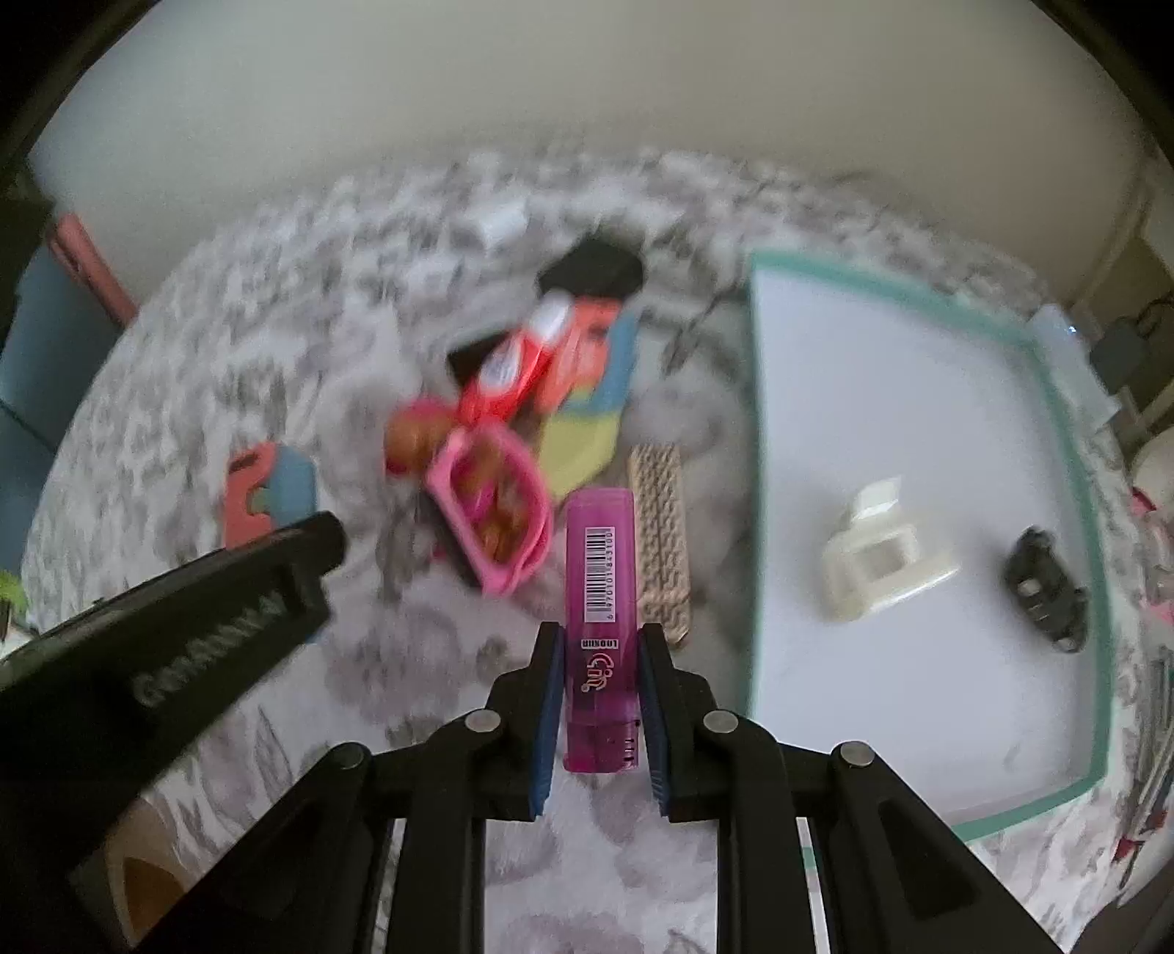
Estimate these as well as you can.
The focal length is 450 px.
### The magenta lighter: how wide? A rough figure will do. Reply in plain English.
A grasp on the magenta lighter requires a jaw opening of about 2 cm.

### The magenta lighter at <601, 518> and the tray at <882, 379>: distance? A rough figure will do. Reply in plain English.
The actual distance between the magenta lighter at <601, 518> and the tray at <882, 379> is close to 19 cm.

